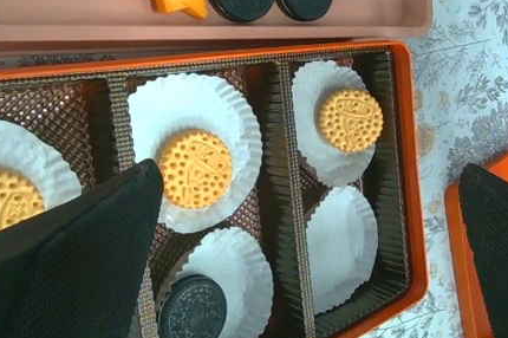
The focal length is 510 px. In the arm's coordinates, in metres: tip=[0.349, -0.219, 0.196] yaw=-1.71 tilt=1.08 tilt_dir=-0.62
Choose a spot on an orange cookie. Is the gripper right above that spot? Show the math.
Orange cookie: at (193, 167)
Where the gripper would land: (128, 148)
Error right in the picture ~ 0.049 m
Error up in the picture ~ -0.014 m
Picture right, in the arm's axes = (cos(yaw), sin(yaw)) = (cos(-1.71), sin(-1.71)) = (-0.139, -0.990)
Picture up, in the arm's axes = (-sin(yaw), cos(yaw)) = (0.990, -0.139)
Move = error right * picture right + error up * picture up = 0.049 * (-0.139, -0.990) + (-0.014) * (0.990, -0.139) = (-0.021, -0.047) m
New position = tip + move = (0.349, -0.219) + (-0.021, -0.047) = (0.328, -0.266) m
Length of the move = sqrt((-0.021)**2 + (-0.047)**2) = 0.051 m
Lined up (within 0.02 m)? 0.051 >= 0.02, so no
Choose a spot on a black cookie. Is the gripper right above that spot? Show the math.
Black cookie: at (191, 316)
Where the gripper would land: (128, 148)
Error right in the picture ~ 0.050 m
Error up in the picture ~ -0.105 m
Picture right, in the arm's axes = (cos(yaw), sin(yaw)) = (cos(-1.71), sin(-1.71)) = (-0.139, -0.990)
Picture up, in the arm's axes = (-sin(yaw), cos(yaw)) = (0.990, -0.139)
Move = error right * picture right + error up * picture up = 0.050 * (-0.139, -0.990) + (-0.105) * (0.990, -0.139) = (-0.111, -0.035) m
New position = tip + move = (0.349, -0.219) + (-0.111, -0.035) = (0.238, -0.254) m
Length of the move = sqrt((-0.111)**2 + (-0.035)**2) = 0.116 m
Lined up (within 0.02 m)? 0.116 >= 0.02, so no
